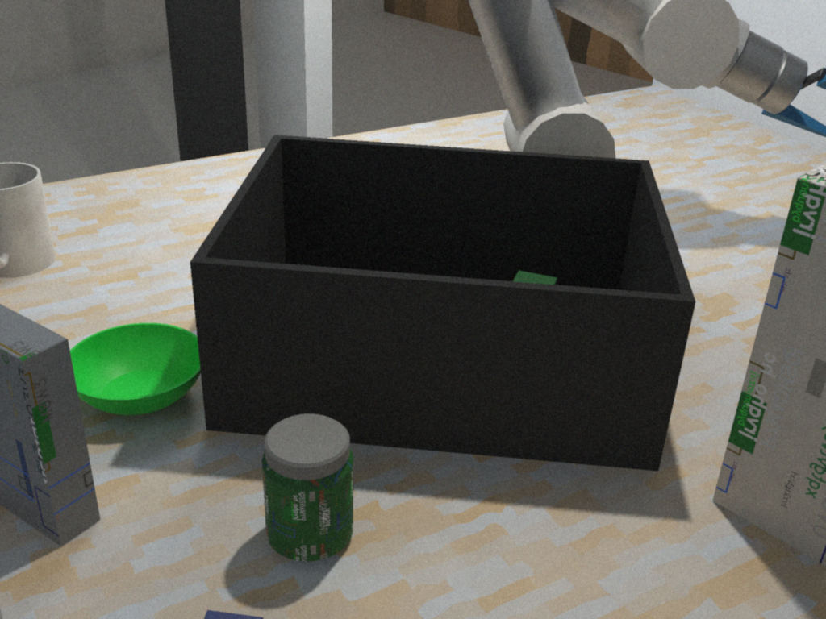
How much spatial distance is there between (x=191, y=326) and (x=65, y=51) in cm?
343.2

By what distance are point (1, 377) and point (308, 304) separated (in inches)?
9.24

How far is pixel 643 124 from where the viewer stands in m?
1.596

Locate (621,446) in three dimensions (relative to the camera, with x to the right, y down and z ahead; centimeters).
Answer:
(17.9, 11.7, 79.6)

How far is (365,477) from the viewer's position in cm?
78.5

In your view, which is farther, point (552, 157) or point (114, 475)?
point (552, 157)

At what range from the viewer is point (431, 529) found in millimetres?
734

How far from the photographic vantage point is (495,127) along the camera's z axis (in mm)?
1555

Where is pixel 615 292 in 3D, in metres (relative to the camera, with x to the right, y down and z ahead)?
(0.159, -0.013, 0.727)

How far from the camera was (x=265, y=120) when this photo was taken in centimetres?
221.7

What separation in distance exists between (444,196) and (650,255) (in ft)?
0.800

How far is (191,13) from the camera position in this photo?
199.9cm

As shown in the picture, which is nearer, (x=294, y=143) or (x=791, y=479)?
(x=791, y=479)

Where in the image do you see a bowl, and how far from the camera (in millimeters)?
[135,367], 901 millimeters

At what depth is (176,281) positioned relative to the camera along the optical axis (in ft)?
3.489

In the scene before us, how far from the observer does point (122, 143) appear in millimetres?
3333

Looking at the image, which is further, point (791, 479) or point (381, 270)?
point (381, 270)

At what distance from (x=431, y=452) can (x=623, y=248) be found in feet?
1.159
